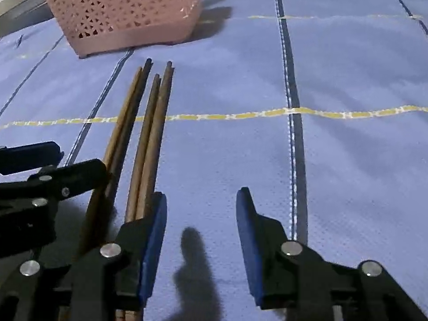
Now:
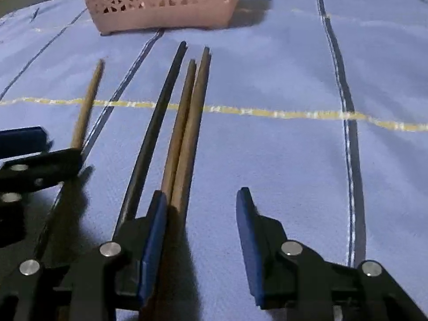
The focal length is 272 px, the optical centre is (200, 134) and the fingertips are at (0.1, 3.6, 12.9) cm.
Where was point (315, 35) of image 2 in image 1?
[270, 38]
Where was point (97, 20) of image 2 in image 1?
[74, 44]
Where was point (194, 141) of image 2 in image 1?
[157, 148]
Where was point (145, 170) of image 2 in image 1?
[118, 177]
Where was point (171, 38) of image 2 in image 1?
[140, 56]
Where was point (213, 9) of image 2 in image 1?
[174, 26]
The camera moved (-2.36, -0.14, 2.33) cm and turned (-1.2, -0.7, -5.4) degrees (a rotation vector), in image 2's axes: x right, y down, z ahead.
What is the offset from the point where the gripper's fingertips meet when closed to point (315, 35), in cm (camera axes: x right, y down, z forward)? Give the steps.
In image 1: (270, 38)
Lens distortion: too large to triangulate
Depth: about 21.1 cm
Right of the camera: about 10.0 cm
Down from the camera: about -8.6 cm
From the fingertips = (right, down, depth) - fingertips = (10.0, -8.6, 21.1) - (0.1, 3.6, 12.9) = (9.9, -12.2, 8.2) cm
Is that point where the fingertips would close? no
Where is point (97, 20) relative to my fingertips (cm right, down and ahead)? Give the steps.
In image 1: (74, 44)
Lens distortion: too large to triangulate
Depth: about 26.5 cm
Right of the camera: about -11.3 cm
Down from the camera: about -12.6 cm
From the fingertips = (right, down, depth) - fingertips = (-11.3, -12.6, 26.5) - (0.1, 3.6, 12.9) = (-11.4, -16.2, 13.6) cm
Is that point where the fingertips would close? no
